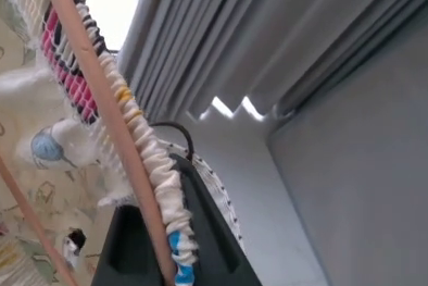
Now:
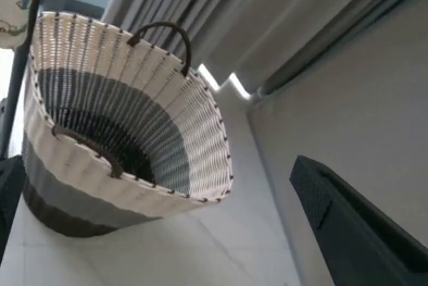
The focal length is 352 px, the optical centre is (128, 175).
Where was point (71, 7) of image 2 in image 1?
hidden
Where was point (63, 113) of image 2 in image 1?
hidden
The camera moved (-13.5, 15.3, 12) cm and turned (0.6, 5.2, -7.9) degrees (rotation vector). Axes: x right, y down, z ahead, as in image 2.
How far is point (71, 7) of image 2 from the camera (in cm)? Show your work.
In image 1: hidden, so can't triangulate
Depth by eye ≈ 179.8 cm
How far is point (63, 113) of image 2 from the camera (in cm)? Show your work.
In image 1: hidden, so can't triangulate
Depth by eye ≈ 115.6 cm
